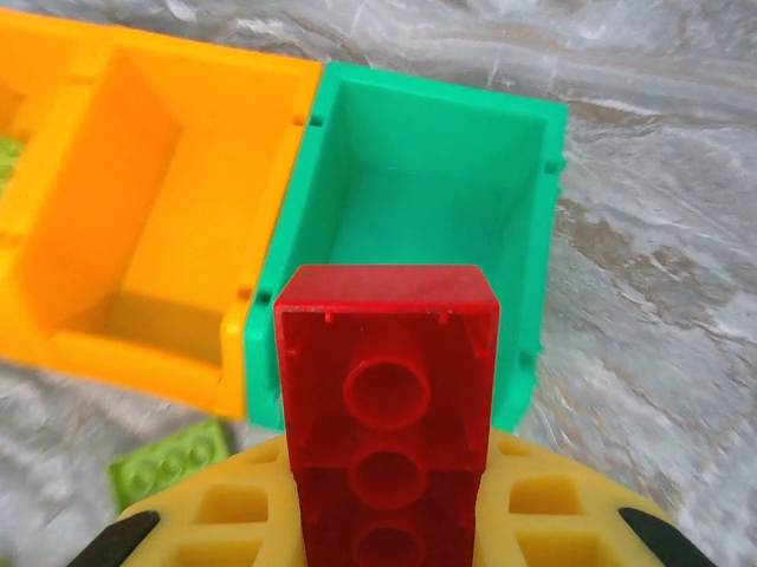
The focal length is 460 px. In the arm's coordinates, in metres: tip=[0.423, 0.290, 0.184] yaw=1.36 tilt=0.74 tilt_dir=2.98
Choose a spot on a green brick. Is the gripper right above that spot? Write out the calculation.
Green brick: at (159, 466)
Spot straight below the gripper: (385, 458)
Error right in the image ~ -0.128 m
Error up in the image ~ -0.014 m
Image right, in the arm's axes = (cos(yaw), sin(yaw)) = (cos(1.36), sin(1.36)) = (0.209, 0.978)
Image up, in the arm's axes = (-sin(yaw), cos(yaw)) = (-0.978, 0.209)
Move = error right * image right + error up * image up = -0.128 * (0.209, 0.978) + (-0.014) * (-0.978, 0.209) = (-0.013, -0.128) m
New position = tip + move = (0.423, 0.290) + (-0.013, -0.128) = (0.410, 0.162) m
Length of the move = sqrt((-0.013)**2 + (-0.128)**2) = 0.129 m
Lined up (within 0.02 m)? 0.129 >= 0.02, so no
